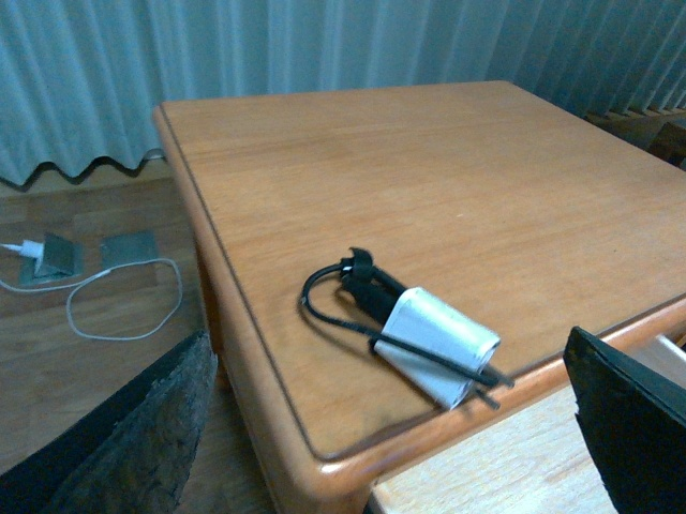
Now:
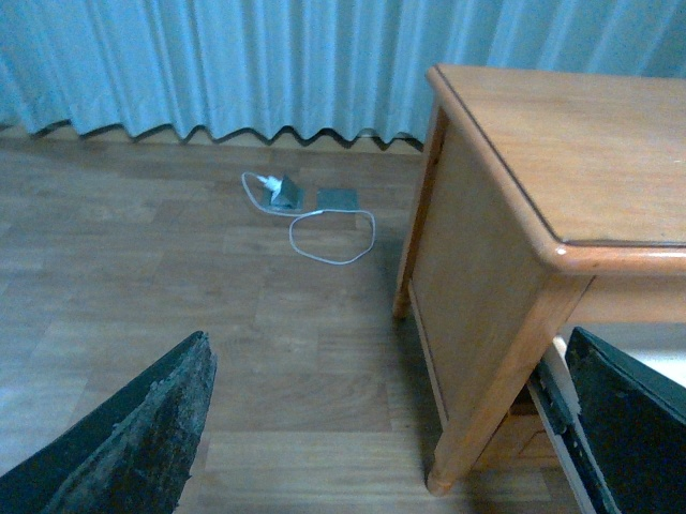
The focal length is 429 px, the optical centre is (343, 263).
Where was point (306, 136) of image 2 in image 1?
[72, 172]
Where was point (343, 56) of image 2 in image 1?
[93, 71]
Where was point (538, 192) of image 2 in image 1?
[287, 344]
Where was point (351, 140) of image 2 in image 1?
[135, 168]
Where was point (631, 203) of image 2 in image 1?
hidden
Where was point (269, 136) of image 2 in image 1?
[19, 180]
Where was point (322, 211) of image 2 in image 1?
[109, 270]
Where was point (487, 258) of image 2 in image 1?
hidden
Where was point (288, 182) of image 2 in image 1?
[56, 241]
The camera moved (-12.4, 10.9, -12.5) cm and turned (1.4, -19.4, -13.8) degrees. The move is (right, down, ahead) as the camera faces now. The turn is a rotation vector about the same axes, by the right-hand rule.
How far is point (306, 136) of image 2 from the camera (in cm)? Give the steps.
Same point in image 1: (72, 172)
Lens distortion: small
Corrected for the turn = (72, 172) rotated by (-1.4, 19.4, 13.8) degrees = (268, 156)
Parallax in x = 268 − 306 = -38 px
Pixels from centre = 268 − 343 = -75 px
Depth = (focal length × move right − pixels from centre × move ahead) ÷ parallax = (429 × (-12.4) − (-75) × (-12.5)) ÷ (-38) = (-5319.6 − 937.5) ÷ (-38) = -6257.1 ÷ (-38) = 164.7 cm
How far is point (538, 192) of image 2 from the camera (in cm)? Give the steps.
Same point in image 1: (287, 344)
Lens distortion: small
Corrected for the turn = (287, 344) rotated by (-1.4, 19.4, 13.8) degrees = (413, 357)
Parallax in y = 357 − 192 = 165 px
Pixels from centre = 357 − 263 = 94 px
Depth = (focal length × move down − pixels from centre × move ahead) ÷ parallax = (429 × 10.9 − 94 × (-12.5)) ÷ 165 = (4676.1 − (-1175)) ÷ 165 = 5851.1 ÷ 165 = 35.5 cm
